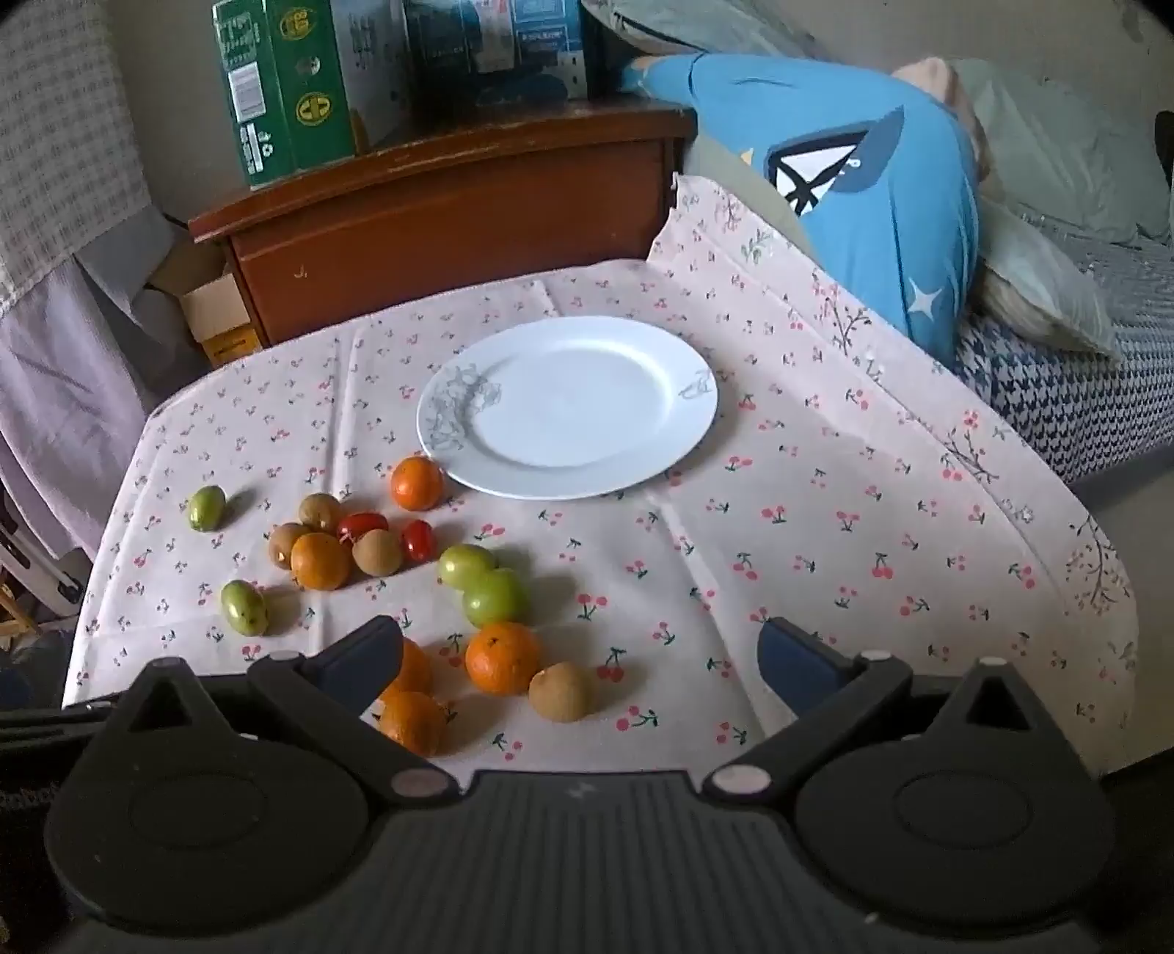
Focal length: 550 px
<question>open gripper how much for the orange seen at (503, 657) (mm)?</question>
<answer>32 millimetres.</answer>
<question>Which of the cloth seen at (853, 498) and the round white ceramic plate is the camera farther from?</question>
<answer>The round white ceramic plate.</answer>
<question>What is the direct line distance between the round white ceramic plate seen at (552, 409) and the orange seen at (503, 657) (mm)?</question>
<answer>197 millimetres.</answer>
